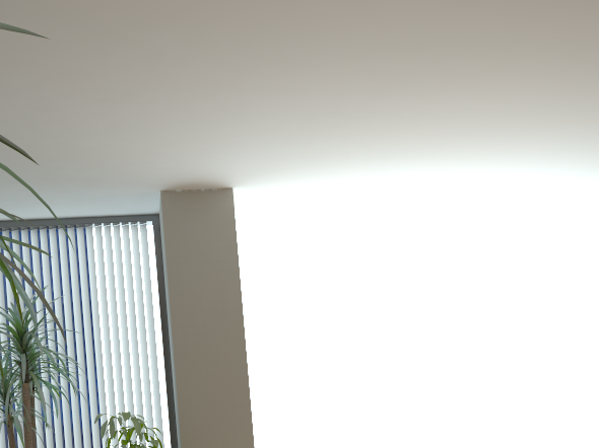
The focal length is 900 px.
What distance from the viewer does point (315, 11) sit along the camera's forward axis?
456cm

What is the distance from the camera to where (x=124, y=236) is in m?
8.44

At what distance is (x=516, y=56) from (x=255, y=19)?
64.5 inches

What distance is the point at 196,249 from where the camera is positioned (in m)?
7.55

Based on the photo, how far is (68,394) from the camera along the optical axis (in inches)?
318

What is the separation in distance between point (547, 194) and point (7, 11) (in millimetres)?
6040

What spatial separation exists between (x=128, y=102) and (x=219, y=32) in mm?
1080

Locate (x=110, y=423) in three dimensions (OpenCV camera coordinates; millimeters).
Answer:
(-1498, 1564, 6947)

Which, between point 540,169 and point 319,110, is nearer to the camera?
point 319,110

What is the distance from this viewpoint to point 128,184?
24.1 feet

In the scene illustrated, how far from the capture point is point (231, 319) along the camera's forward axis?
24.5 ft

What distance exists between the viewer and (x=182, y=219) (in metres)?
7.58

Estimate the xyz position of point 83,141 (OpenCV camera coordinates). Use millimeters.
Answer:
(-1440, -538, 6187)

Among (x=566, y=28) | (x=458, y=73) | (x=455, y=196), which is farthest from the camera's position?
(x=455, y=196)

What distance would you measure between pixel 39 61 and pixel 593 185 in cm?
577

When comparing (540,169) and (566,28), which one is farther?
(540,169)

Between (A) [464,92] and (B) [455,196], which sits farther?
(B) [455,196]

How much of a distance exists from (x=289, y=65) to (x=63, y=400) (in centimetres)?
429

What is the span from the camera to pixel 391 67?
535 cm

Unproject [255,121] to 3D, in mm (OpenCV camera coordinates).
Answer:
(-288, -662, 6074)

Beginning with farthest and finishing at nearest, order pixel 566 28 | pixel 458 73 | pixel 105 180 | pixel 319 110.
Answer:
pixel 105 180, pixel 319 110, pixel 458 73, pixel 566 28

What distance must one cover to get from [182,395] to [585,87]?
12.6 feet

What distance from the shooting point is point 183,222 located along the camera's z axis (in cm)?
758
